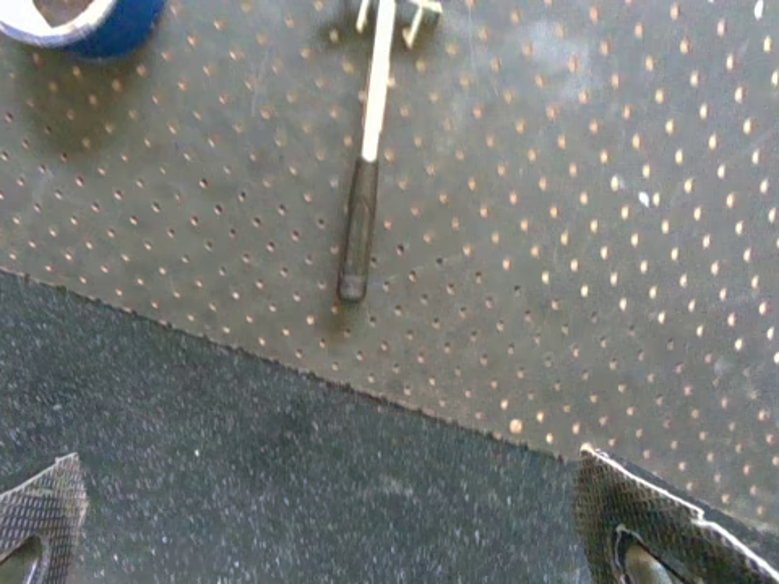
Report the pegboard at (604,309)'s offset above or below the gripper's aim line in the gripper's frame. The gripper should go 3.5 in down.
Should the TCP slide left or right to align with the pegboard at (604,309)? Right, no doubt.
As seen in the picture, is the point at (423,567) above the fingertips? No.
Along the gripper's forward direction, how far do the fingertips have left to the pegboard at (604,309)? About 8.5 in, forward only.
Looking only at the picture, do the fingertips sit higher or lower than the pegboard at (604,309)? In the picture, the fingertips appear lower than the pegboard at (604,309).
